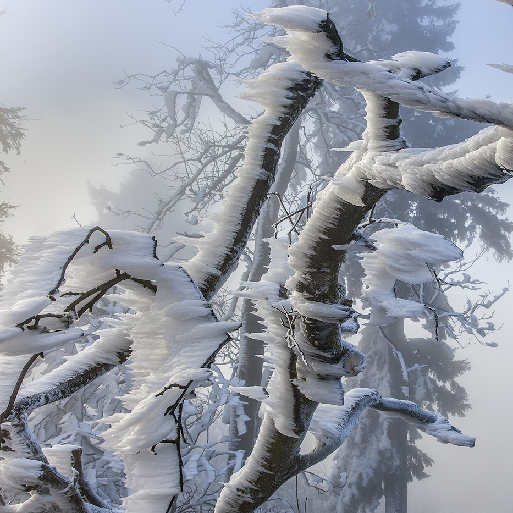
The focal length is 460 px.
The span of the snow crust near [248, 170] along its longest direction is 4 feet.
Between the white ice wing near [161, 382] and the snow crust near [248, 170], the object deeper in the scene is the snow crust.
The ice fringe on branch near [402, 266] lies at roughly 7 feet from the camera.
